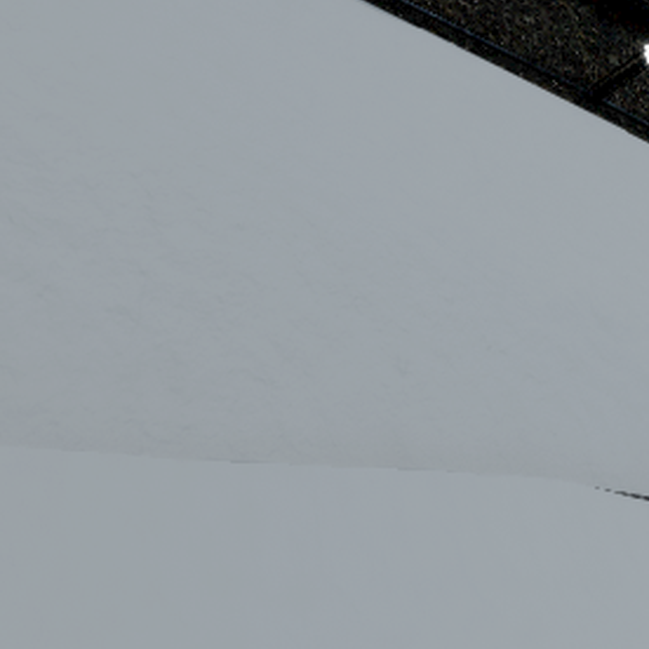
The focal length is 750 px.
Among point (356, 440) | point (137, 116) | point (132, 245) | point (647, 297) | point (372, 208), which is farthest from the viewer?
point (647, 297)

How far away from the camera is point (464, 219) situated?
4.05 metres

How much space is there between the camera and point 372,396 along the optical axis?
11.3ft

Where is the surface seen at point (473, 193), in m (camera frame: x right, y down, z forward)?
(0.83, -0.75, 4.19)

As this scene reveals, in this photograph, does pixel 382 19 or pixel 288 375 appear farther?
pixel 382 19

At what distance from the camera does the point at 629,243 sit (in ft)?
16.2

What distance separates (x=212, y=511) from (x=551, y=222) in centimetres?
292

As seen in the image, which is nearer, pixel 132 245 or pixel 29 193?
pixel 29 193

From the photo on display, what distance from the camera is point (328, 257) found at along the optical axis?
3397 millimetres

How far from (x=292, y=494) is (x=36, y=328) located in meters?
1.07

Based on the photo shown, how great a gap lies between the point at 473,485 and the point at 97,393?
1556mm

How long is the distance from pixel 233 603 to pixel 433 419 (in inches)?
57.5

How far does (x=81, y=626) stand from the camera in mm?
2186

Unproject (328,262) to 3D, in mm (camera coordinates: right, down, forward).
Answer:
(11, -297, 3392)

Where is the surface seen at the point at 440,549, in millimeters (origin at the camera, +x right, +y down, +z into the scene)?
(435, 830, 2998)

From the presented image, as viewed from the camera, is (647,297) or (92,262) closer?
(92,262)

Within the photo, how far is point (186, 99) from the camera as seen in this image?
3249mm

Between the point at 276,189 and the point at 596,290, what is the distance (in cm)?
219

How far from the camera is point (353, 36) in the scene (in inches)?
162

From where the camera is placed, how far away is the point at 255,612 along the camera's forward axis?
2.50 m

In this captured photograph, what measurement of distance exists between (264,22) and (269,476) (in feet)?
7.66

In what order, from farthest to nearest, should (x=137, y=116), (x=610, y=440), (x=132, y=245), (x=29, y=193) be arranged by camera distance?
(x=610, y=440) → (x=137, y=116) → (x=132, y=245) → (x=29, y=193)

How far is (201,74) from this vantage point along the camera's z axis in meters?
3.37
